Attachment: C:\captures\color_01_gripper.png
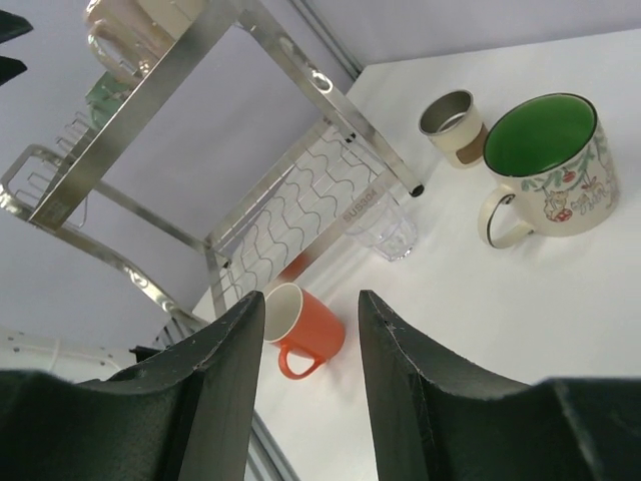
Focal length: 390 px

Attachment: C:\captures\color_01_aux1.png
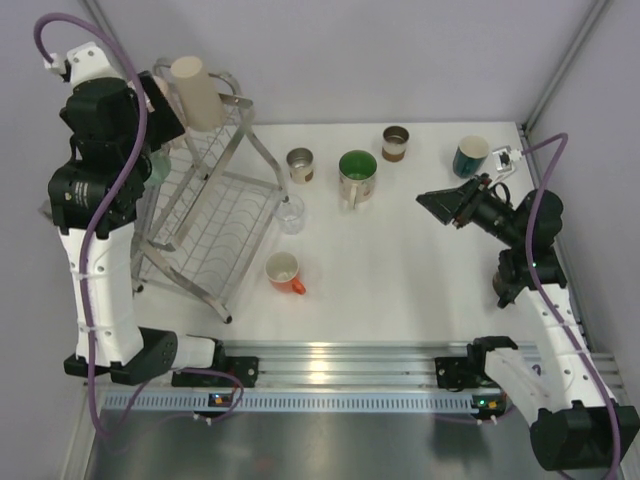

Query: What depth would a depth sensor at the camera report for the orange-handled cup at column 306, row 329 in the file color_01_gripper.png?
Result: About 48.2 cm.
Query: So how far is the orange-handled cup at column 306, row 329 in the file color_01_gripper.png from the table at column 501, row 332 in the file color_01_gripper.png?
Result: About 22.0 cm.
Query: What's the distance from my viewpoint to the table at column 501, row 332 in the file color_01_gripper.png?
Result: About 40.8 cm.
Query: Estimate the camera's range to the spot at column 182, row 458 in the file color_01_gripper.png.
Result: About 6.2 cm.
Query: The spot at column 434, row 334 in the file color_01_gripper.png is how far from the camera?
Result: About 45.7 cm.
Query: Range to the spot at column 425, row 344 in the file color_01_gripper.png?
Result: About 9.3 cm.
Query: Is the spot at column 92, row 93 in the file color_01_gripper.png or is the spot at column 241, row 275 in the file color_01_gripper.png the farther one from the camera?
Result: The spot at column 241, row 275 in the file color_01_gripper.png.
